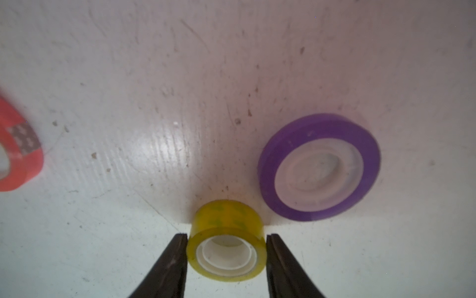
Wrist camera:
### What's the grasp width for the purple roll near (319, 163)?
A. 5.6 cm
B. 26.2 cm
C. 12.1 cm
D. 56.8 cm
A

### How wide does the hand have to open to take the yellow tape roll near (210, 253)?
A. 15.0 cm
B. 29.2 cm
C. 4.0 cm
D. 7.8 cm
C

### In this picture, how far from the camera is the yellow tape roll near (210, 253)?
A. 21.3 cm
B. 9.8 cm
B

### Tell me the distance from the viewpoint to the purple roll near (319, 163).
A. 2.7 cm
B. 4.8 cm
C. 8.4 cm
C

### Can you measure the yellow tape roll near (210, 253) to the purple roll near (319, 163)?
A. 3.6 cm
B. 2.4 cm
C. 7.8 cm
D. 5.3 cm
C

